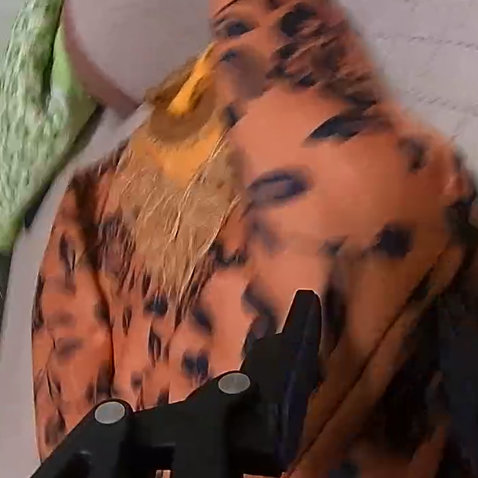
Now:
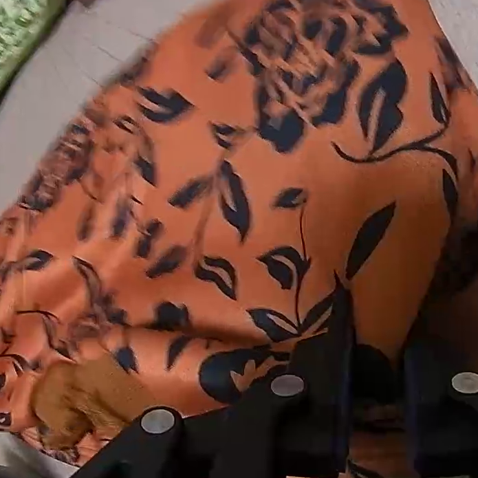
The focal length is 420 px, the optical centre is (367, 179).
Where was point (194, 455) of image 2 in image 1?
on the gripper
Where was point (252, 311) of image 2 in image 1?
out of view
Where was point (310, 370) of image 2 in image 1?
on the gripper
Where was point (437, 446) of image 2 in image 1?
on the gripper
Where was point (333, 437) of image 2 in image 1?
on the gripper
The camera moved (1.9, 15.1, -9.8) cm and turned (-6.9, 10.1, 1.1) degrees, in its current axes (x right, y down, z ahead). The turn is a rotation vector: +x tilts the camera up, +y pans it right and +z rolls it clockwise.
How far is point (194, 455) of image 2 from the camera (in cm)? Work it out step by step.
Match in image 1: it moves with the camera, so can't triangulate
Depth by eye ~ 6.0 cm
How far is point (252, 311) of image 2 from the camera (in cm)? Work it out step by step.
Match in image 1: out of view, so can't triangulate
Depth by eye ~ 15.3 cm
